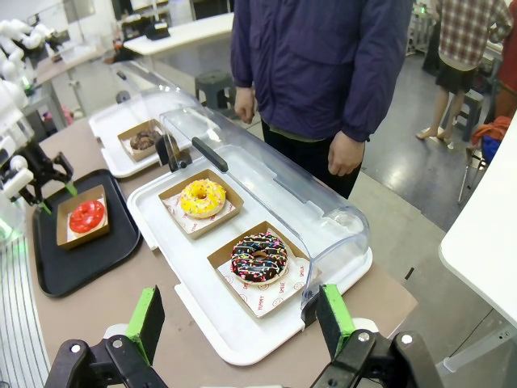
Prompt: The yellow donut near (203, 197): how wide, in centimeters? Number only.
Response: 9.3

